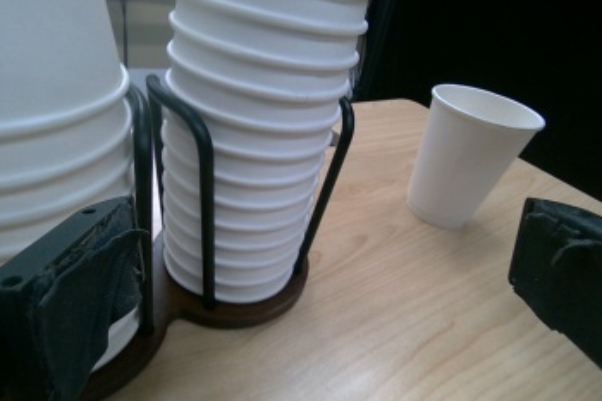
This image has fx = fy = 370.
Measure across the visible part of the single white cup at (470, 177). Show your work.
Actual size ≈ 12.6 cm
Opposite edges: (458, 228), (492, 93)
Apparent size = √((492 − 458)² + (228 − 93)²) = 139 px
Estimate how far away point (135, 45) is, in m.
1.40
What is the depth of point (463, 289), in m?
0.28
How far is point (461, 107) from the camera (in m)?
0.34
